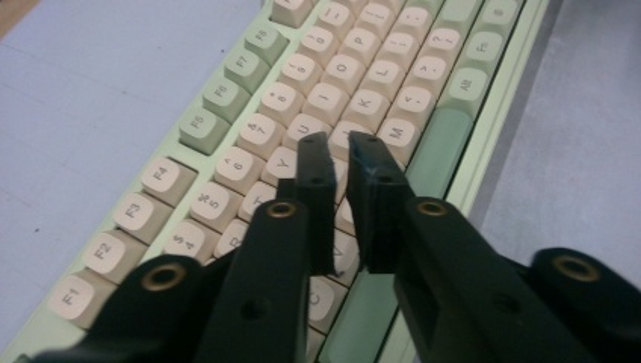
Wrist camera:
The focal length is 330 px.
Input: How far from the camera would you say the cream letter keys at (333, 94) is?
1: 6.0 inches
2: 9.5 inches
3: 15.1 inches
Output: 1
Input: From the camera, how far is the spot at (248, 245)?
1: 4.5 inches
2: 2.6 inches
Output: 2
Input: Which is the far one, the spot at (330, 127) or the spot at (5, 241)?
1: the spot at (5, 241)
2: the spot at (330, 127)
Output: 1
Input: Depth-wise, which is further back, the spot at (89, 112) or the spot at (206, 148)?
1: the spot at (89, 112)
2: the spot at (206, 148)
Output: 1
Input: Depth of the spot at (555, 198) from the viewer?
1: 5.8 inches
2: 9.0 inches
Output: 1
Input: Checking: how far is the spot at (27, 112) from my camera right now?
1: 9.1 inches
2: 4.8 inches
3: 17.0 inches
4: 2.6 inches
Output: 1
Input: Estimate the true distance between the cream letter keys at (333, 94) and the spot at (555, 198).
1: 4.4 inches
2: 6.6 inches
3: 10.0 inches
Output: 1
